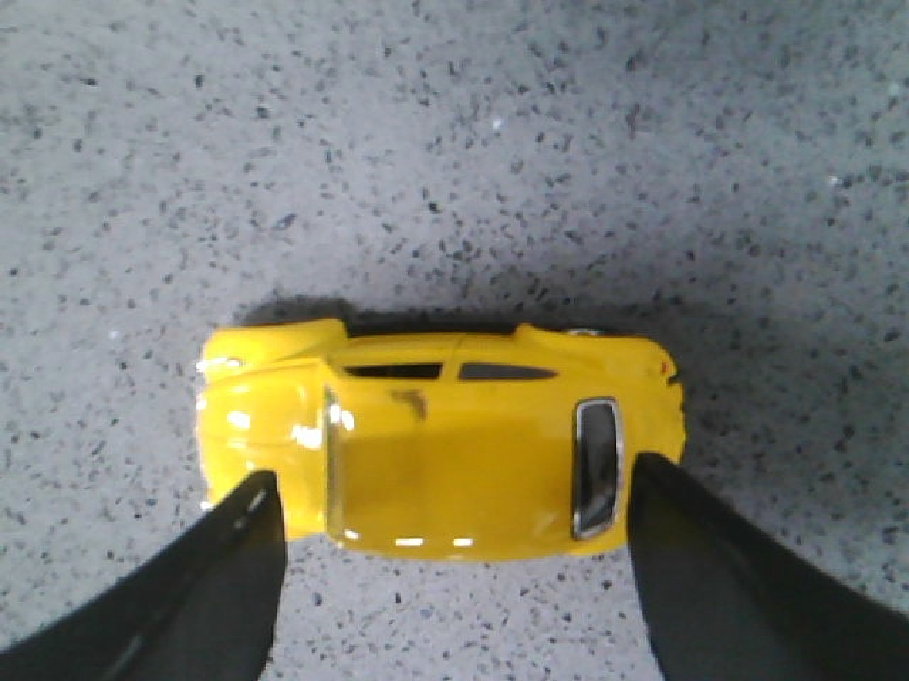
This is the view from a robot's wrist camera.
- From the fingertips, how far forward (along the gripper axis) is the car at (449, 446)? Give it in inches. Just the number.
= 0.5
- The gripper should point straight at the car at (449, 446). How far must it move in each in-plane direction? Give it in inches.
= 0.1 left / 0.2 up
